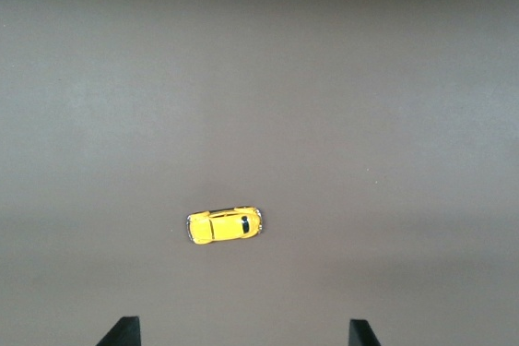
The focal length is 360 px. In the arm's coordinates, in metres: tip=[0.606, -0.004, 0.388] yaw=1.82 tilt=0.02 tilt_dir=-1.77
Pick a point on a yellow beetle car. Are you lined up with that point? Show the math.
Yellow beetle car: pixel (226, 225)
Spot straight below the gripper: (266, 209)
Offset right in the image ≈ -0.057 m
Offset up in the image ≈ -0.018 m
Image right, in the arm's axes = (cos(yaw), sin(yaw)) = (cos(1.82), sin(1.82)) = (-0.247, 0.969)
Image up, in the arm's axes = (-sin(yaw), cos(yaw)) = (-0.969, -0.247)
Move = offset right * image right + offset up * image up = -0.057 * (-0.247, 0.969) + (-0.018) * (-0.969, -0.247) = (0.032, -0.051) m
New position = tip + move = (0.606, -0.004) + (0.032, -0.051) = (0.638, -0.055) m
Length of the move = sqrt(0.032^2 + (-0.051)^2) = 0.060 m
Lined up (within 0.02 m)? 0.060 >= 0.02, so no
